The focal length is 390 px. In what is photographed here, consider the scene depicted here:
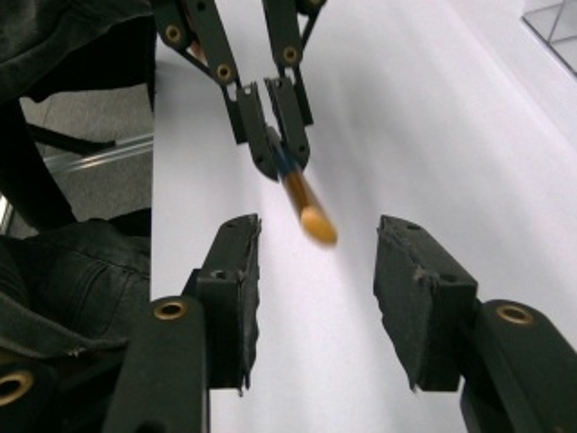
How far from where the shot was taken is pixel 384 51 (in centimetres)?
31.8

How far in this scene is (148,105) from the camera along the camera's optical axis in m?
1.24

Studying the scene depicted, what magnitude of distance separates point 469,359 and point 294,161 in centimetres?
11.0

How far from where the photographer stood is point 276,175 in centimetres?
16.4

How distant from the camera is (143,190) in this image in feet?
3.46

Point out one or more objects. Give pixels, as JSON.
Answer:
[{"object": "brush", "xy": [305, 208]}]

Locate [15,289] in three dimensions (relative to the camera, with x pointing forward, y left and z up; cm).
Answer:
(29.0, 20.7, -5.5)

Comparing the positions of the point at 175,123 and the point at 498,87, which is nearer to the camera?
the point at 498,87

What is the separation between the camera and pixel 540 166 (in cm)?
23.1

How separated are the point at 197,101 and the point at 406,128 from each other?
171 mm

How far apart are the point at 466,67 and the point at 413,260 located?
0.870 ft

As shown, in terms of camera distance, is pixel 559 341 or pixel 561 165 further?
pixel 561 165

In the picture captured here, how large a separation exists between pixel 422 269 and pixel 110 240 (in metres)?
0.34

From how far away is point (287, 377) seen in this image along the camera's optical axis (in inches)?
7.52

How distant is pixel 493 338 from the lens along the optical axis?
0.06m

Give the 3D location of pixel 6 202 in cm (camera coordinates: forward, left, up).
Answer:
(103.1, 76.1, 3.7)

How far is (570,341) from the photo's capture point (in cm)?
17.8
